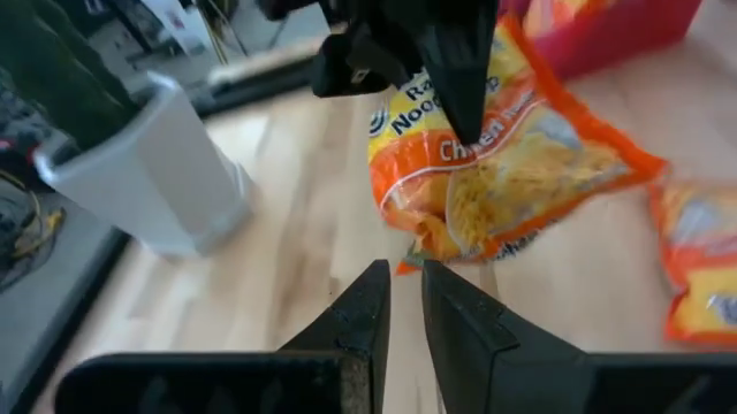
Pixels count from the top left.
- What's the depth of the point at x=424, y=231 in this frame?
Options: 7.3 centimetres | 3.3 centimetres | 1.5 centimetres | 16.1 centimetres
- 16.1 centimetres
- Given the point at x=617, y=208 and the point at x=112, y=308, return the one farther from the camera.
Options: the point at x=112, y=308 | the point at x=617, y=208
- the point at x=112, y=308
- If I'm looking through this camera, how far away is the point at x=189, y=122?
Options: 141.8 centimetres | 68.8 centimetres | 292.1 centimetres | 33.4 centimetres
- 33.4 centimetres
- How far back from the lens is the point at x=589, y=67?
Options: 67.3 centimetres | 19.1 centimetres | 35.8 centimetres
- 35.8 centimetres
